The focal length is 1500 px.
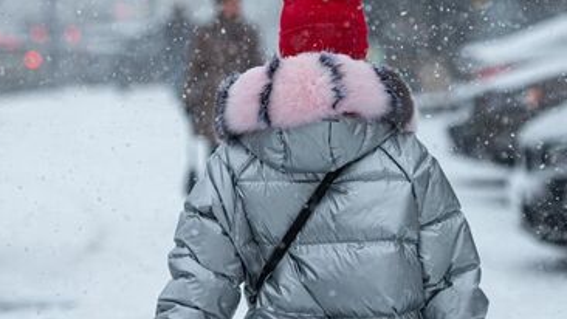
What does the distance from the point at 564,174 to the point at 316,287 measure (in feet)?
21.3

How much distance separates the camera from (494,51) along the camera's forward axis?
50.0 ft

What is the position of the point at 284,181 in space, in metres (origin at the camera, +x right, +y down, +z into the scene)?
(0.00, 0.04, 2.72)

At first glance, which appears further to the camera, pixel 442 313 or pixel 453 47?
pixel 453 47

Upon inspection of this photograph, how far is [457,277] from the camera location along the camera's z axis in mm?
2745

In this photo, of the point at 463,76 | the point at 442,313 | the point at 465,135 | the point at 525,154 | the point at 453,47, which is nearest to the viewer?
the point at 442,313

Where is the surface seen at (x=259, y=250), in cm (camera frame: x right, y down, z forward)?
(-4, 17, 279)

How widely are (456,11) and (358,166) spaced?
20.5m

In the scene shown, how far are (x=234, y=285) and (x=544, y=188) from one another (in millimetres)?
6465

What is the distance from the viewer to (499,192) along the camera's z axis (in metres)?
14.2

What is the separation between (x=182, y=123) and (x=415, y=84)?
3.79 metres

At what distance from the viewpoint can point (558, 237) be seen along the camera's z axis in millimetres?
9062

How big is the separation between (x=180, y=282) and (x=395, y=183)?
435 mm

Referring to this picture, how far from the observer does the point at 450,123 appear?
13.7 m

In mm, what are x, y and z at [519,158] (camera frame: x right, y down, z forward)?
(1520, -5, 9675)

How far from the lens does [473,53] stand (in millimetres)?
15805

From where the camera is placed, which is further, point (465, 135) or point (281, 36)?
point (465, 135)

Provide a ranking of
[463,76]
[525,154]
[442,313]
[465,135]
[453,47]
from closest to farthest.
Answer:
[442,313] → [525,154] → [465,135] → [463,76] → [453,47]

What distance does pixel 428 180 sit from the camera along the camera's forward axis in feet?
8.95

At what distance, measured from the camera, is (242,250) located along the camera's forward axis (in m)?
2.78

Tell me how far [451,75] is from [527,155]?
42.0 feet

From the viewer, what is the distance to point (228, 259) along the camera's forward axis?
9.08 ft

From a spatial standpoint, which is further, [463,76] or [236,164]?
[463,76]
